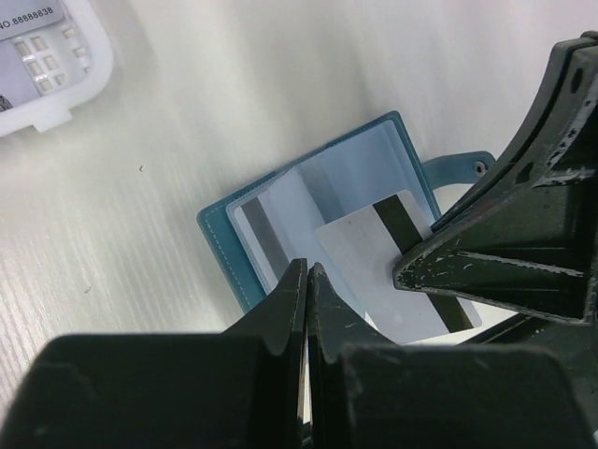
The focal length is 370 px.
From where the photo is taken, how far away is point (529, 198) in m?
0.141

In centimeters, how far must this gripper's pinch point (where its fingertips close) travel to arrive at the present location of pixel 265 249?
3.3

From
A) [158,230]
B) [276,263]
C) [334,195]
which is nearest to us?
[276,263]

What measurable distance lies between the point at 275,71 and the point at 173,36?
2.31 inches

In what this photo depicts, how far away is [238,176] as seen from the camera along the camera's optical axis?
0.213 meters

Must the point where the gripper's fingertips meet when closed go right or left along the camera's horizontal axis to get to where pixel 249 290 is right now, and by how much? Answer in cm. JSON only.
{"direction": "left", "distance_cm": 3.2}

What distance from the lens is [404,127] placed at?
246 millimetres

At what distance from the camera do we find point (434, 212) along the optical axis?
25.5 centimetres

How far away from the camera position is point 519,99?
0.937ft

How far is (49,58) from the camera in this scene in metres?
0.176

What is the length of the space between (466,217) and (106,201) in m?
0.176

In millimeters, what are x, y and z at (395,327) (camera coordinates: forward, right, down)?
(197, 50, 56)

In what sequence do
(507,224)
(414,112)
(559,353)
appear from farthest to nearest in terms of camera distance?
(559,353), (414,112), (507,224)

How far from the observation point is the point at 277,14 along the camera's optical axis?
21.6 centimetres

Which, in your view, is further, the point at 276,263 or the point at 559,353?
the point at 559,353

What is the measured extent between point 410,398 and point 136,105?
204 millimetres

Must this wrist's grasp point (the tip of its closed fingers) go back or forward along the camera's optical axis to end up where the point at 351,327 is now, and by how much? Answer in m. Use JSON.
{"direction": "back", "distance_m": 0.067}

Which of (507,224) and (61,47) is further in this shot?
(61,47)

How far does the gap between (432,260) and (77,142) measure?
0.605 feet

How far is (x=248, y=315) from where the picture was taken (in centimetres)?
9.1

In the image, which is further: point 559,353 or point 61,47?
point 559,353

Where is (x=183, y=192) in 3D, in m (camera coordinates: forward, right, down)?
(0.203, -0.067, -0.018)

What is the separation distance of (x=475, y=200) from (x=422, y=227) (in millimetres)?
26

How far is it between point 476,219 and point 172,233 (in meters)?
0.153

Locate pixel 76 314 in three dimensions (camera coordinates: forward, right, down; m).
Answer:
(0.187, -0.118, 0.046)

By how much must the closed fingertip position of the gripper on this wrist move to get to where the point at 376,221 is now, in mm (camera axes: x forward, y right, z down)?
(29, 34, -21)

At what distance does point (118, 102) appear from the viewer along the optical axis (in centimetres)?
18.9
